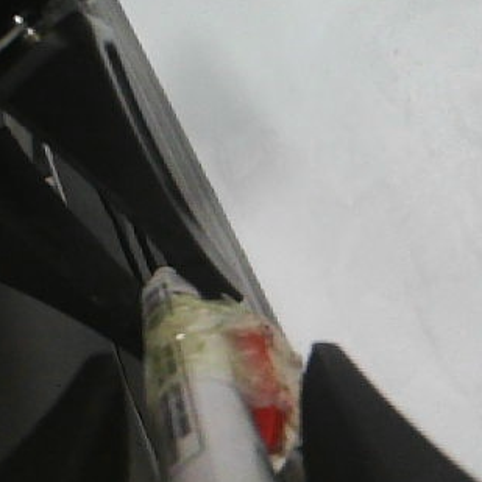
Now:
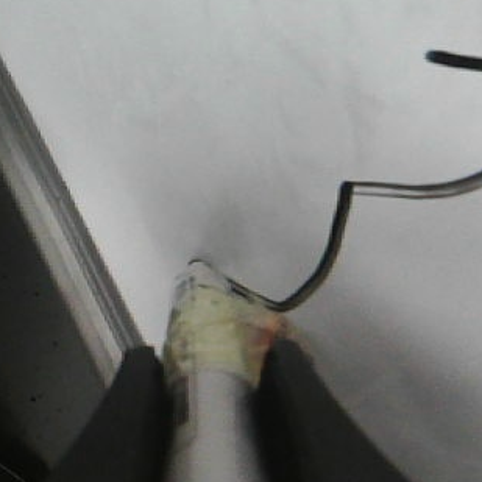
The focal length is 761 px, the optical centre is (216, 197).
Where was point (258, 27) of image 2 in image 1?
[463, 141]
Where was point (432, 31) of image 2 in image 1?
out of view
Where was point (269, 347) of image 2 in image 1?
on the gripper
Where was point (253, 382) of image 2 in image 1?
on the gripper
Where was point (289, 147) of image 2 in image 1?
out of view
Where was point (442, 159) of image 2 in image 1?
out of view
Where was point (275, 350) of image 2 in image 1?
on the gripper
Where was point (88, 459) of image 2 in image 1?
on the gripper
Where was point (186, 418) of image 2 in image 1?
on the gripper
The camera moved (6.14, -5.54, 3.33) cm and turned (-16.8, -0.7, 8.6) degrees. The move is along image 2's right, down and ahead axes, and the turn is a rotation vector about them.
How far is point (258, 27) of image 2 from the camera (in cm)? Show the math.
In image 1: (463, 141)
Lens distortion: small
Without the rotation = (463, 141) rotated by (16.8, 0.7, -8.6) degrees = (463, -137)
Parallax in x = 463 − 258 = 205 px
Pixels from centre = 463 − 216 = 247 px
Depth = (focal length × move right − pixels from centre × move ahead) ÷ parallax = (761 × 6.14 − 247 × 3.33) ÷ 205 = (4672.54 − 822.51) ÷ 205 = 3850.03 ÷ 205 = 18.8 cm
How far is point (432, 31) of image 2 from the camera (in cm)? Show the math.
In image 1: out of view, so can't triangulate
Depth by eye ≈ 16.2 cm
